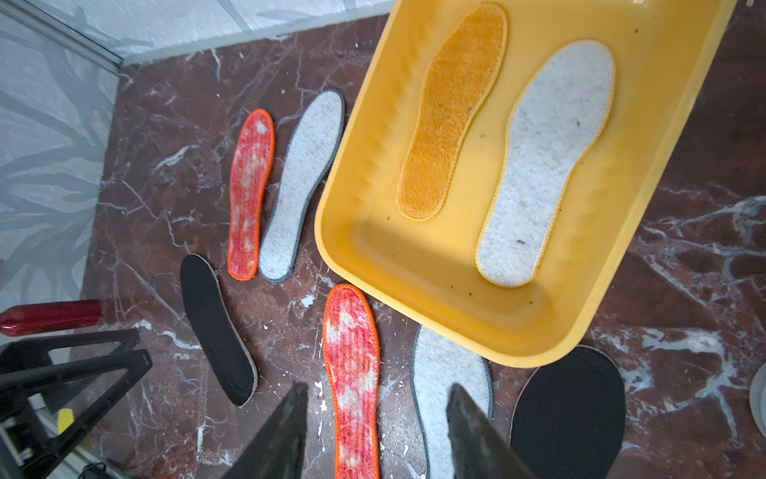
Which way should I jog the tool to line it up with the pale yellow-rimmed insole at 547,161, left or right? Answer: For the pale yellow-rimmed insole at 547,161, it's right.
Looking down the gripper's axis, how far ahead of the tips is the pale yellow-rimmed insole at 547,161? Answer: Approx. 20.6 centimetres.
In the wrist image, what vertical offset does the pale yellow-rimmed insole at 547,161 have from the end effector's pointing axis? Answer: A correction of 3.5 centimetres up.
